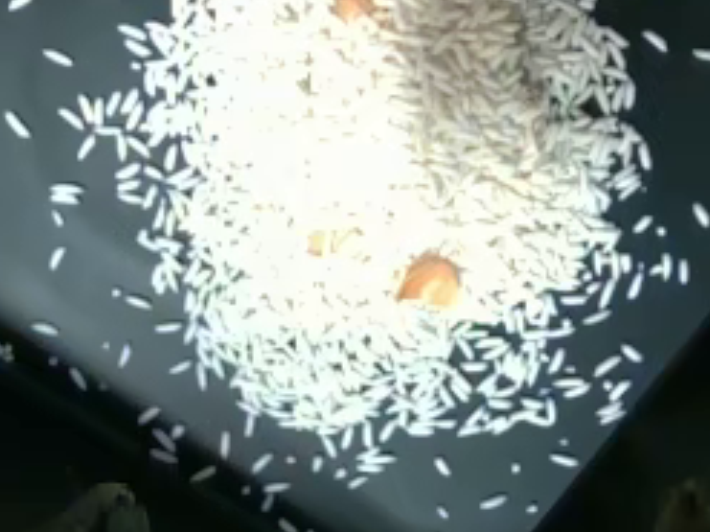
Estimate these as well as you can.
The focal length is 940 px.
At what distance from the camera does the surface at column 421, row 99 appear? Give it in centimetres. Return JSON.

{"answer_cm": 19.6}

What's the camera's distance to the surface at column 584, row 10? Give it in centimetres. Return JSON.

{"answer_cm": 19.5}

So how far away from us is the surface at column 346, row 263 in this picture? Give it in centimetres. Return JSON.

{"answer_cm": 21.1}

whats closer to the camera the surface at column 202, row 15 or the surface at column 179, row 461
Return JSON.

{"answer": "surface at column 202, row 15"}

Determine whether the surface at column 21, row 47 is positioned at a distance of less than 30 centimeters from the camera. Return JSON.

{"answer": true}

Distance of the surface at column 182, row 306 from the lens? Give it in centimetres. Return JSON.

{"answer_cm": 22.0}

